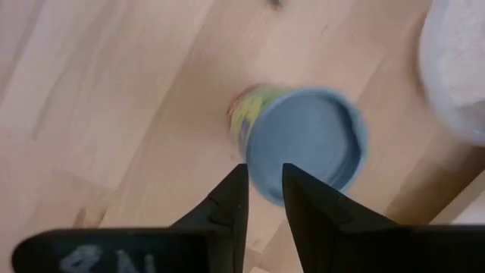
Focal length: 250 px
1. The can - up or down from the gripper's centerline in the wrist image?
To point straight at the can, the robot's hand shifts in its camera picture up.
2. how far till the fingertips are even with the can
The fingertips would draw level with the can after a forward move of 33 millimeters.
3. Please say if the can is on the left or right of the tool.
The can is positioned to the gripper's right.
